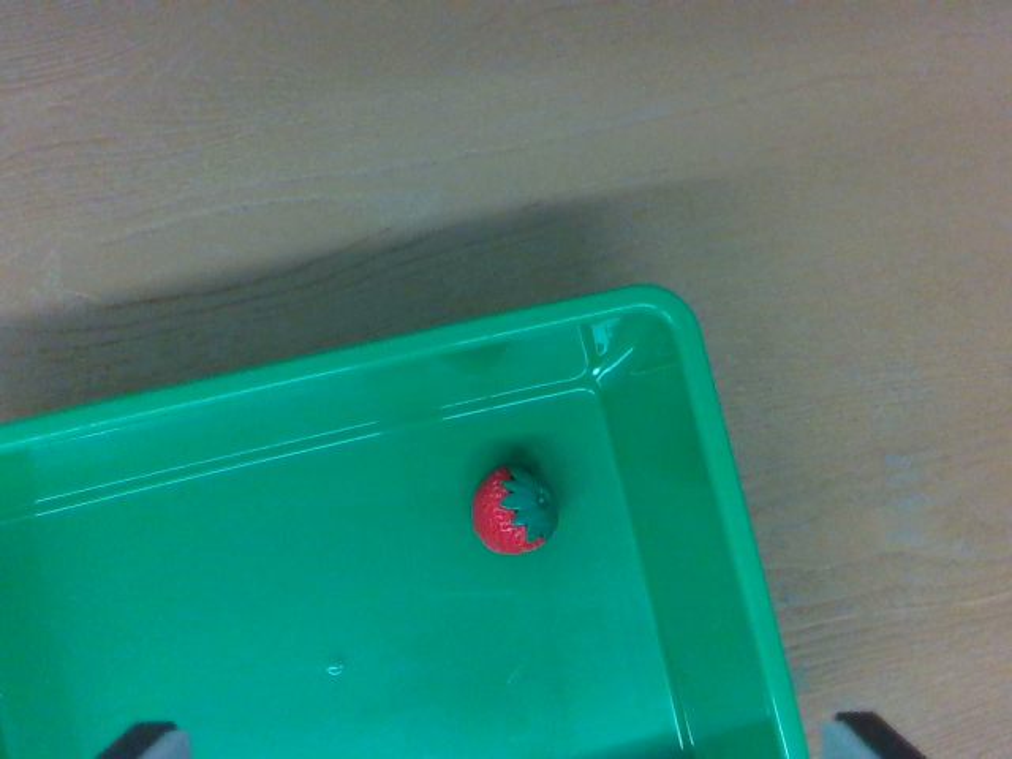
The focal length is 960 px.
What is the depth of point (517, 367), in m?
0.482
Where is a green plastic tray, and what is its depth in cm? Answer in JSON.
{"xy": [244, 560], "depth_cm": 51.6}
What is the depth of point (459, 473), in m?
0.524
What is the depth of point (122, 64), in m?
0.537
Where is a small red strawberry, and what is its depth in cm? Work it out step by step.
Location: (514, 509)
Edge pixels: (482, 481), (543, 542)
Size in pixels = sqrt((543 - 482)^2 + (542 - 481)^2) = 86 px
Actual size: about 4.3 cm
Depth = focal length * actual size / size in pixels = 960 * 4.3 / 86 = 48.0 cm
